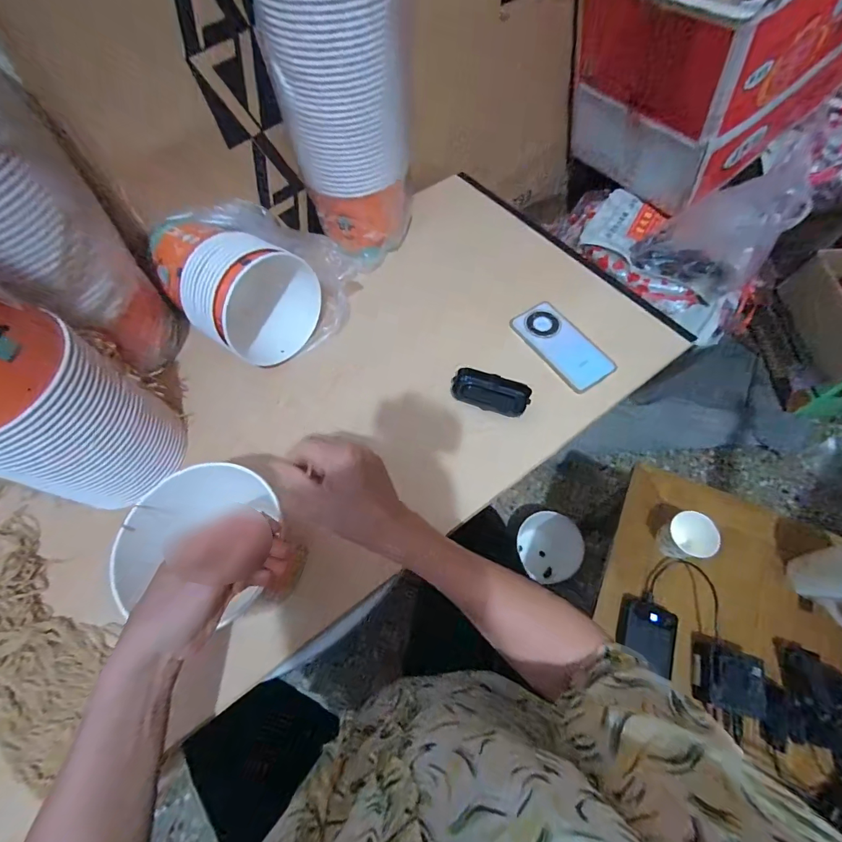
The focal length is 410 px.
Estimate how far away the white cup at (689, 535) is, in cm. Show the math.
Edge pixels: (657, 536), (721, 536)
Actual size ≈ 10.1 cm
Size in the image = 721 - 657 = 64 px
Depth = focal length × actual size / size in the image = 410 × 10.1 / 64 = 64.7 cm
